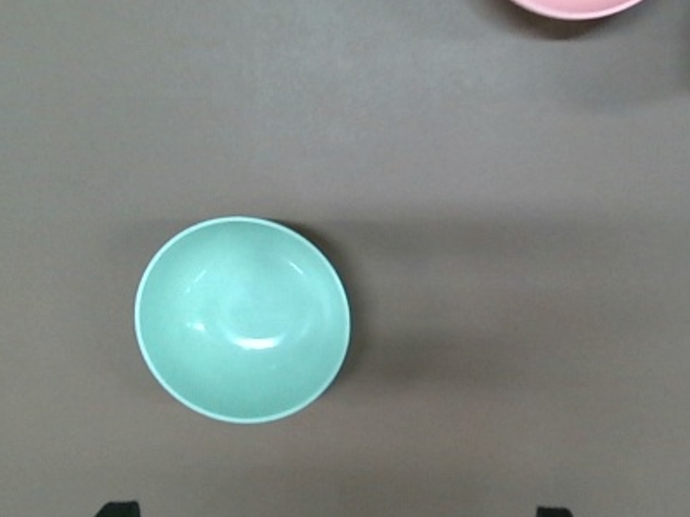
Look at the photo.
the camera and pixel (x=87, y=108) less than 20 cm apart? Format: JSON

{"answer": false}

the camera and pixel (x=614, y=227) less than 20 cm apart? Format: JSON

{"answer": false}

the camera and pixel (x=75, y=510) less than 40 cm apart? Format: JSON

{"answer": false}

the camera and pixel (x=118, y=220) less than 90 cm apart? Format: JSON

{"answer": true}

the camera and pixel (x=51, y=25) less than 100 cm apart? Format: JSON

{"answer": true}

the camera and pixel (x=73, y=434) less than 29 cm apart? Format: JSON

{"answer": false}

